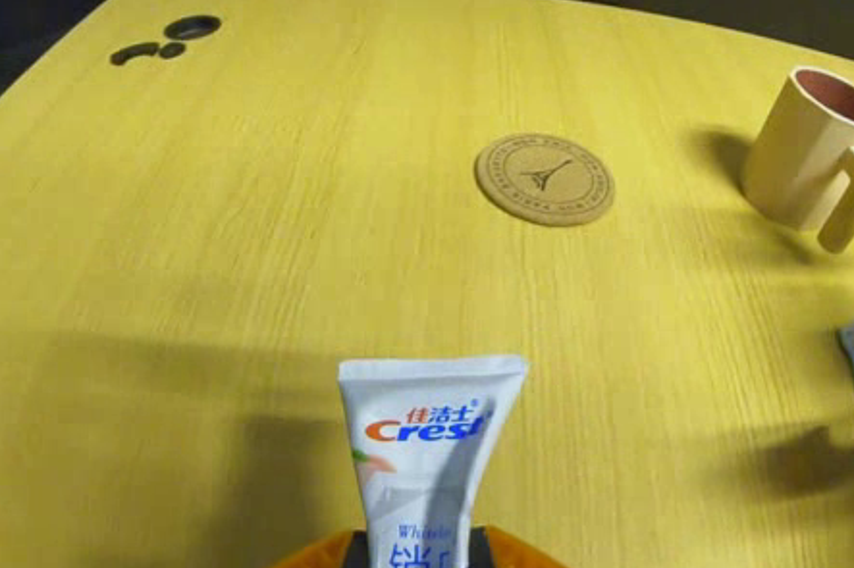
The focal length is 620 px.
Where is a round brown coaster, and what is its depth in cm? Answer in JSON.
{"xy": [544, 180], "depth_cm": 38.6}
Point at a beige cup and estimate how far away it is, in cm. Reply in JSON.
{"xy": [814, 149], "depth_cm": 33.3}
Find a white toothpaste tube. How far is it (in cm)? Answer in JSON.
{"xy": [425, 466], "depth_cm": 13.6}
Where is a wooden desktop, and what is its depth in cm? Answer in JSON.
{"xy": [120, 332], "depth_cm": 27.6}
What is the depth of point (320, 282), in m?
0.31
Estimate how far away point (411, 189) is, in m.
0.37
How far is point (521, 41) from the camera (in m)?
0.53
